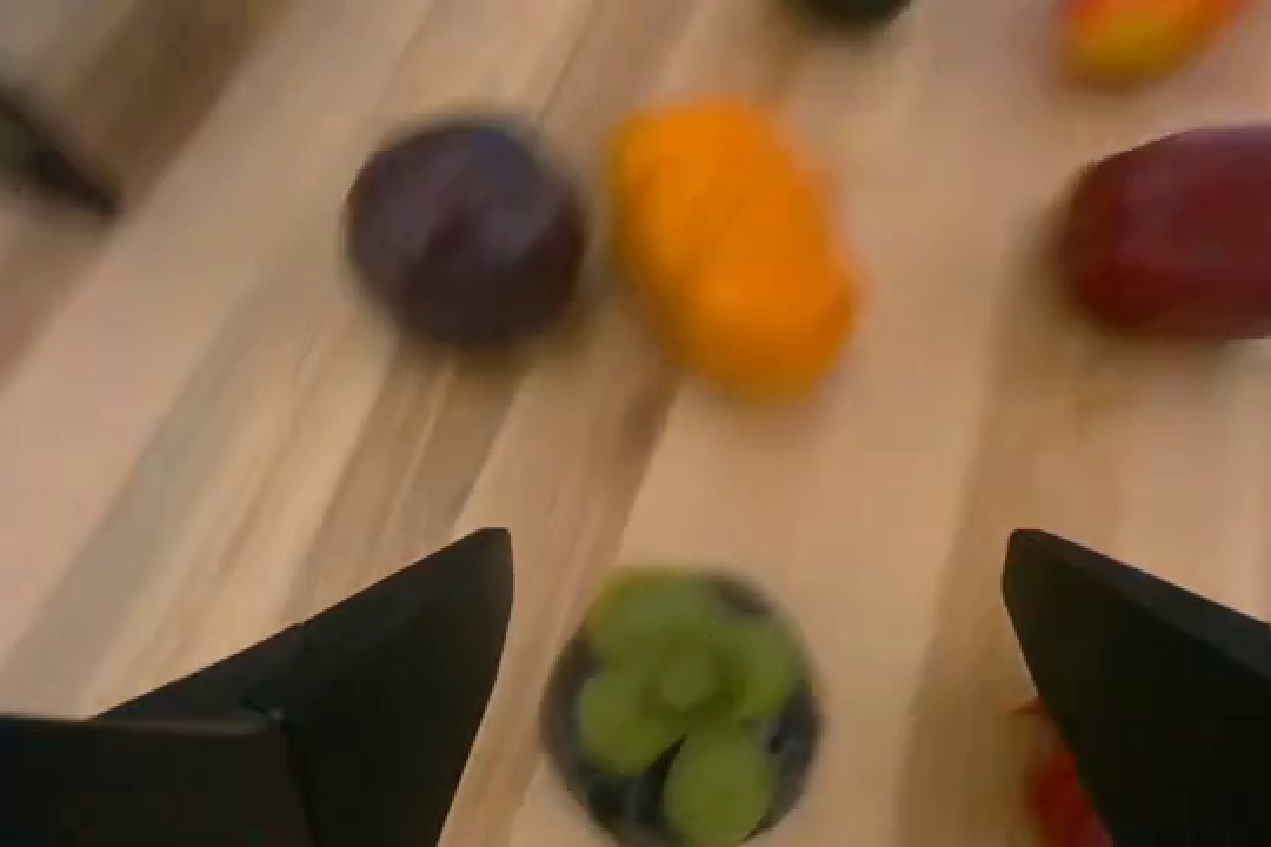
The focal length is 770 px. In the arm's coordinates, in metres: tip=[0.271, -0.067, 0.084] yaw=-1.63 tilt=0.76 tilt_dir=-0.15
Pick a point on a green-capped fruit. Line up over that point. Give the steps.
Green-capped fruit: pixel (681, 707)
Where the gripper would land: (739, 615)
Error right in the picture ~ -0.011 m
Error up in the picture ~ -0.017 m
Picture right, in the arm's axes = (cos(yaw), sin(yaw)) = (cos(-1.63), sin(-1.63)) = (-0.059, -0.998)
Picture up, in the arm's axes = (-sin(yaw), cos(yaw)) = (0.998, -0.059)
Move = error right * picture right + error up * picture up = -0.011 * (-0.059, -0.998) + (-0.017) * (0.998, -0.059) = (-0.016, 0.012) m
New position = tip + move = (0.271, -0.067) + (-0.016, 0.012) = (0.255, -0.055) m
Length of the move = sqrt((-0.016)**2 + 0.012**2) = 0.02000 m
Lined up before the move (within 0.02 m)? 0.02000 >= 0.02, so no
